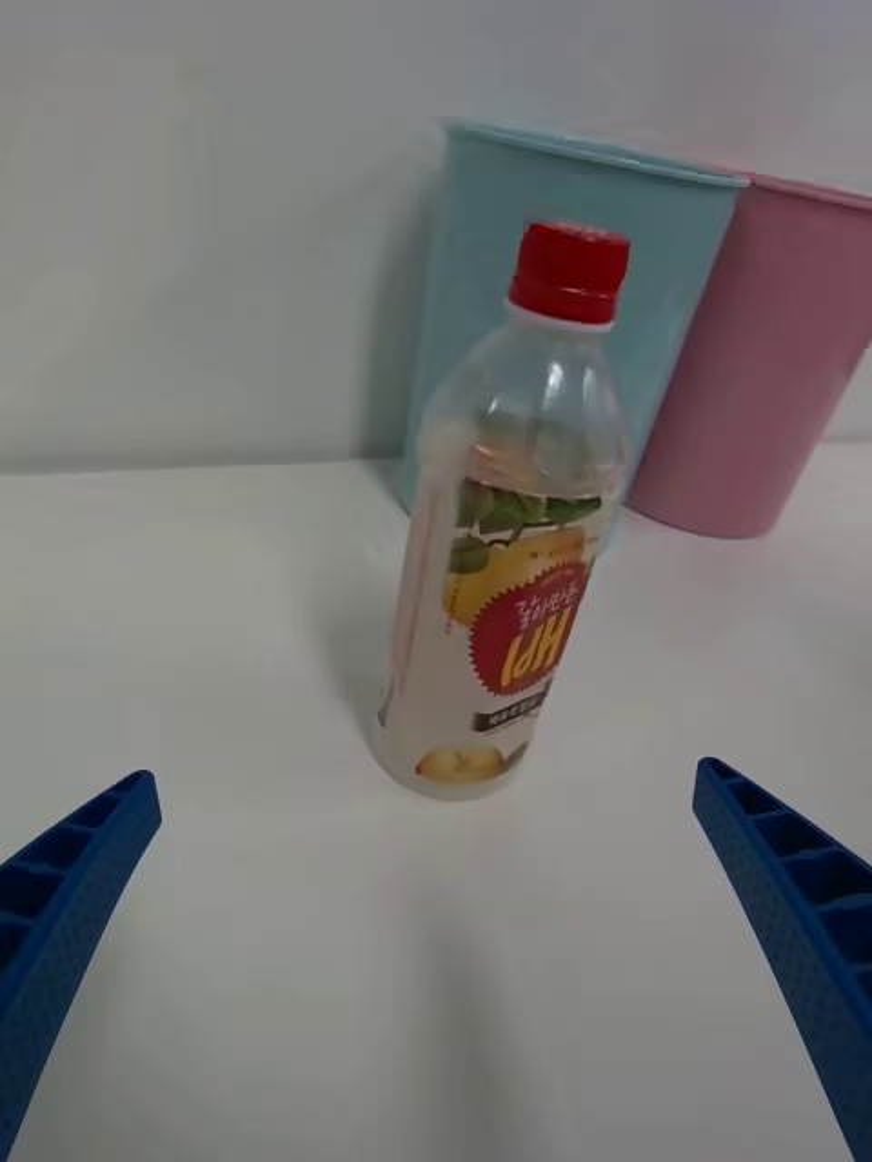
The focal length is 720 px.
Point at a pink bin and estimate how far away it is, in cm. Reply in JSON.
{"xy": [785, 313], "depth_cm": 42.8}
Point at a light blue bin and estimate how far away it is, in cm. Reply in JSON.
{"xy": [673, 224], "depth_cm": 33.3}
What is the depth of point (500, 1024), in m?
0.212
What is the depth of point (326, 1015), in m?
0.207
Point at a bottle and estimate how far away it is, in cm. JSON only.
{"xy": [518, 478], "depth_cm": 20.9}
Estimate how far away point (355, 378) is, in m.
0.499
